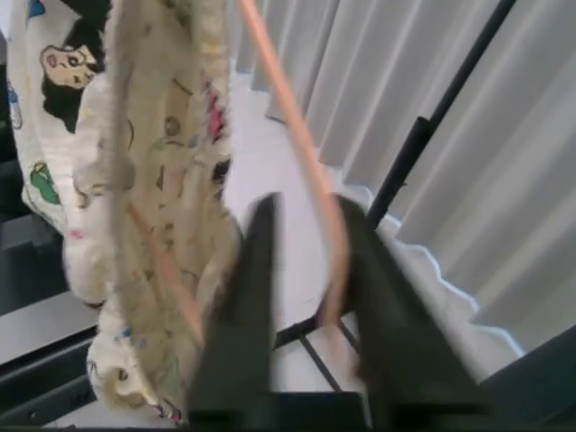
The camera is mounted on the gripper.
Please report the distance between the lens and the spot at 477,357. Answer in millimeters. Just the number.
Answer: 1298
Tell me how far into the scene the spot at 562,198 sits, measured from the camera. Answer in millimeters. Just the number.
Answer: 1140
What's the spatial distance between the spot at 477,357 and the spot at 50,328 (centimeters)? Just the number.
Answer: 132.0
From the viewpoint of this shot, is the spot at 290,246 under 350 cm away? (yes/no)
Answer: Yes
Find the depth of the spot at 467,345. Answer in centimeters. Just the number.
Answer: 132.3
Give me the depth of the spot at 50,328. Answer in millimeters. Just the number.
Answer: 354
